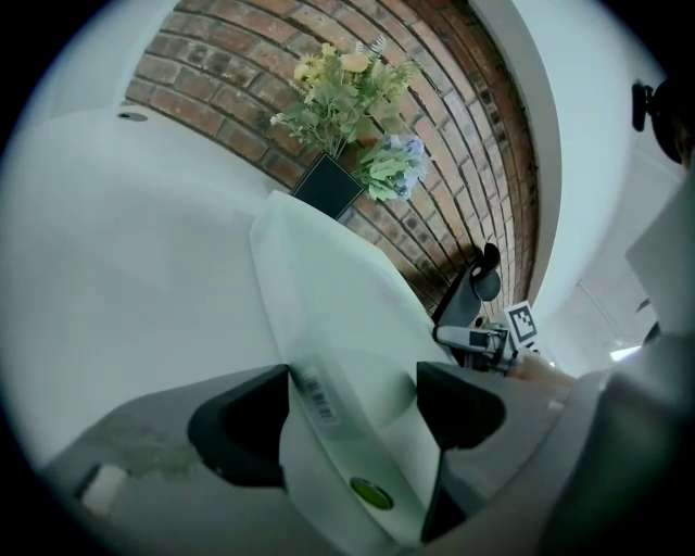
**the depth at pixel x=251, y=199?
(A) 216 mm
(B) 368 mm**
(A) 216 mm

**Which object lies further away from the lens, pixel x=249, y=180 or pixel x=318, y=163?
(A) pixel x=318, y=163
(B) pixel x=249, y=180**
(B) pixel x=249, y=180

**depth check: pixel x=503, y=262 vs pixel x=264, y=192, which is farther
(A) pixel x=264, y=192
(B) pixel x=503, y=262**
(B) pixel x=503, y=262

**As seen in the photo, which lies farther from the camera: pixel x=430, y=219 or pixel x=249, y=141?
(A) pixel x=249, y=141
(B) pixel x=430, y=219**
(B) pixel x=430, y=219

